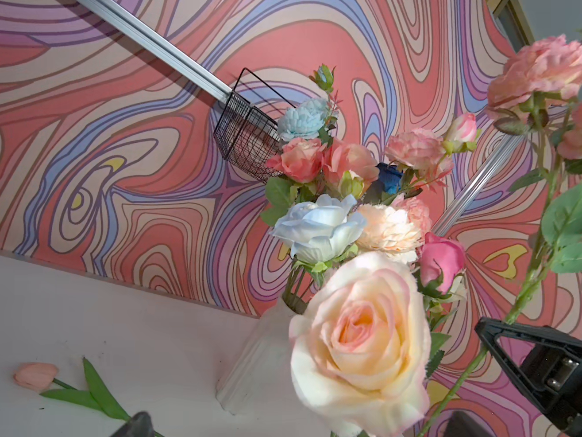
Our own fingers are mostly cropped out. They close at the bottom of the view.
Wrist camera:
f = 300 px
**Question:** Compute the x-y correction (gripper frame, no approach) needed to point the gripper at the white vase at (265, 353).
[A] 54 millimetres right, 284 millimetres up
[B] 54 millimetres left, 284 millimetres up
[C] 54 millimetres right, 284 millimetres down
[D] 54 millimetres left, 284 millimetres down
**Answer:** D

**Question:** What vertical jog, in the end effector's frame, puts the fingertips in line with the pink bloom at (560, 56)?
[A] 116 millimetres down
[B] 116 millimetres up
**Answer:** B

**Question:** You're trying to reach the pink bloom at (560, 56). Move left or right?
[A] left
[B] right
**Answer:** B

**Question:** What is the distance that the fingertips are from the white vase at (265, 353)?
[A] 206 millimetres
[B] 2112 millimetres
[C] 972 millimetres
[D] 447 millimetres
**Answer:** D

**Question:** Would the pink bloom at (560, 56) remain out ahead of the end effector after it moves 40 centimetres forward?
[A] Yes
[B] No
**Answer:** B

